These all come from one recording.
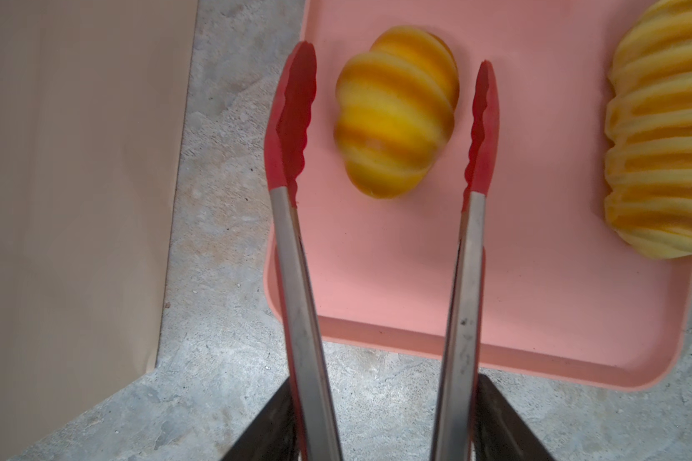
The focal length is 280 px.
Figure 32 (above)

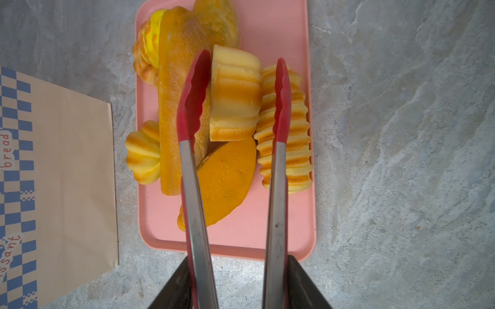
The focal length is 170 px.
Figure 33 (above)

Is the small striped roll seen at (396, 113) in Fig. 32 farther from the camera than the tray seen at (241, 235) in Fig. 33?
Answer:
no
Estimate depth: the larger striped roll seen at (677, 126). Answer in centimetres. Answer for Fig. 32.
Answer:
15.1 cm
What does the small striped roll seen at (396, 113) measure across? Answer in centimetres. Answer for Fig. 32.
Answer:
6.1 cm
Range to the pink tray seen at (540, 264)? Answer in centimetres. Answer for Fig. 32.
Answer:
18.6 cm
